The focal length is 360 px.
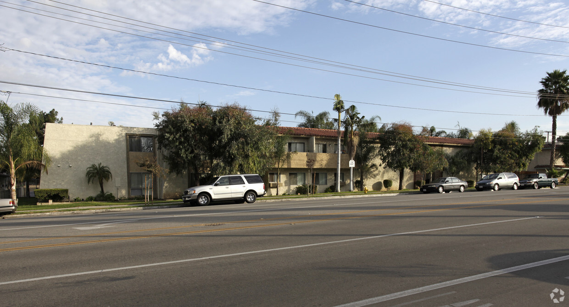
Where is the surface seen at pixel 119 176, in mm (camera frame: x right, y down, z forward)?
(-13485, 1857, 29094)

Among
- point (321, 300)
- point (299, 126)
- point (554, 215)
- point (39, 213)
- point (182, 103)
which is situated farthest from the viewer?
point (299, 126)

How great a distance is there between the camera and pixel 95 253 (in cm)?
783

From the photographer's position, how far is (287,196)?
1098 inches

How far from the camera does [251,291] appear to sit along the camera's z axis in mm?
5203

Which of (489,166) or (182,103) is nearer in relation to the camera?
(182,103)

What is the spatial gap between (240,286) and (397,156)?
31.9m

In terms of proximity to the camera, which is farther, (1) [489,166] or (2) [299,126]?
(2) [299,126]

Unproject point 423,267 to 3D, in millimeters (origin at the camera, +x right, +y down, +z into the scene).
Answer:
(2486, 2042, 6375)

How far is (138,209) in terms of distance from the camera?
802 inches

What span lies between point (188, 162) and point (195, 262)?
20388mm

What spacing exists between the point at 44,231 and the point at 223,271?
8.38 meters

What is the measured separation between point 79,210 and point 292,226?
1450 centimetres

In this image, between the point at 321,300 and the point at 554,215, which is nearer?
the point at 321,300

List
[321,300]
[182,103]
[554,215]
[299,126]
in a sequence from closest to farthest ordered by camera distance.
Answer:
[321,300] → [554,215] → [182,103] → [299,126]

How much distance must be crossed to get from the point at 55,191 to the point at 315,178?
21.3 meters

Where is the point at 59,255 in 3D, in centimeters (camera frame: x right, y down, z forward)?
(-486, 221, 771)

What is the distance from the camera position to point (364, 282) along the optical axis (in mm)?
5586

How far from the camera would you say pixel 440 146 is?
41.9m

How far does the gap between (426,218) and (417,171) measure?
2787 cm

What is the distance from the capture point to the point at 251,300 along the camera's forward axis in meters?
4.86

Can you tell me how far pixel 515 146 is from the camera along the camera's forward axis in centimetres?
4044

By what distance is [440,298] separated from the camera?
4.88m
